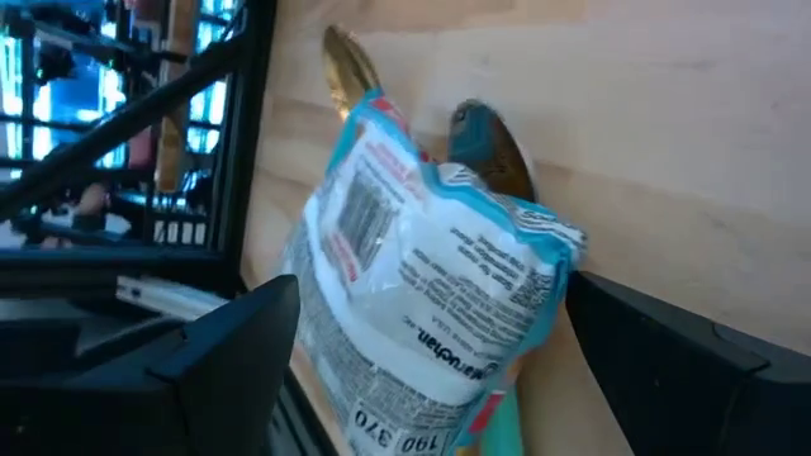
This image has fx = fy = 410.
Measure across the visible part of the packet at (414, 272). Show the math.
True size ≈ 8.1 cm
Edges: (328, 395), (480, 180)
Apparent size = √((480 − 328)² + (395 − 180)²) = 263 px
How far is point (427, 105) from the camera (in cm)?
18.5
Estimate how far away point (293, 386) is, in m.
0.29
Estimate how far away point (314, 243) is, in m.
0.14
